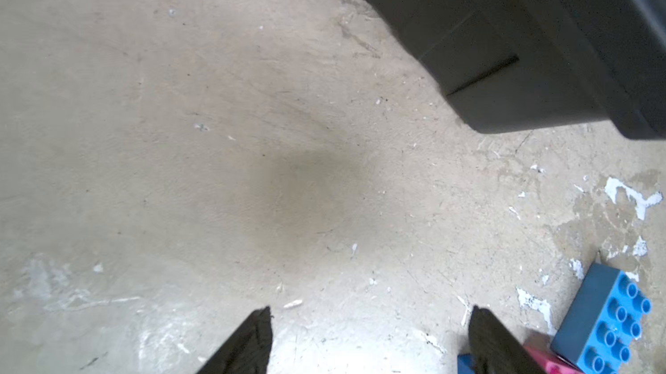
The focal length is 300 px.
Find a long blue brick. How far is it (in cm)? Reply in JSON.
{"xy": [603, 325], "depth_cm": 18.2}
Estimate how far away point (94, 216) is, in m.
0.128
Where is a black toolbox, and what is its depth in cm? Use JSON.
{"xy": [597, 11], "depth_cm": 7.7}
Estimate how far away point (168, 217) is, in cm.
13.6
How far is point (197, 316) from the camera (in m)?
0.137
